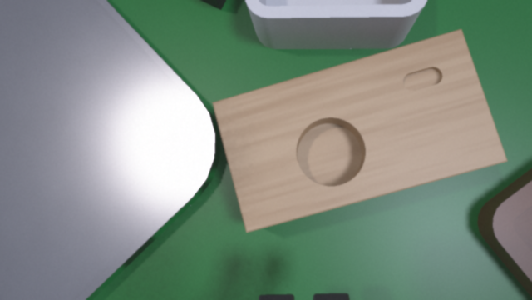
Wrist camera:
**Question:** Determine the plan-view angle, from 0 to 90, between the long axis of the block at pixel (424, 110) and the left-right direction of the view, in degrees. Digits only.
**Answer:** 15

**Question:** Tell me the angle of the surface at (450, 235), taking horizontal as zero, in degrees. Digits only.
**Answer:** 0

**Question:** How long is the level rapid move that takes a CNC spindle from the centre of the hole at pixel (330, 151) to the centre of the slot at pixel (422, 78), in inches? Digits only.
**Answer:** 2

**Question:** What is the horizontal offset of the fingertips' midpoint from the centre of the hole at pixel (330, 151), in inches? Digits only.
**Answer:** 2

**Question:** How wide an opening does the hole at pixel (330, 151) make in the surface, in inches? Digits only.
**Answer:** 1

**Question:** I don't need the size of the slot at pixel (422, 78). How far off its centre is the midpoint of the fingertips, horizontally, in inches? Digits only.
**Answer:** 4

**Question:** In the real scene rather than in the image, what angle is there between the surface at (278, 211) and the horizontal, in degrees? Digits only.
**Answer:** 0

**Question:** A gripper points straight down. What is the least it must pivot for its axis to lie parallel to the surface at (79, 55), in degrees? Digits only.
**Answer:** 90

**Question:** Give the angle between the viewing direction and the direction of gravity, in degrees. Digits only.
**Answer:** 8

